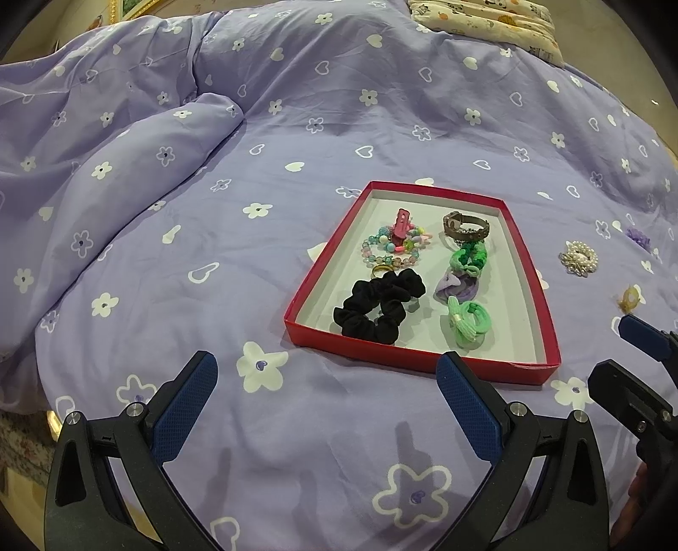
**Question:** Report the depth value at the point at (425, 333).
**Answer:** 19.7 cm

**Question:** Say the depth of the point at (437, 191).
**Answer:** 35.2 cm

**Question:** Estimate the camera's range to the point at (529, 173).
**Answer:** 38.9 cm

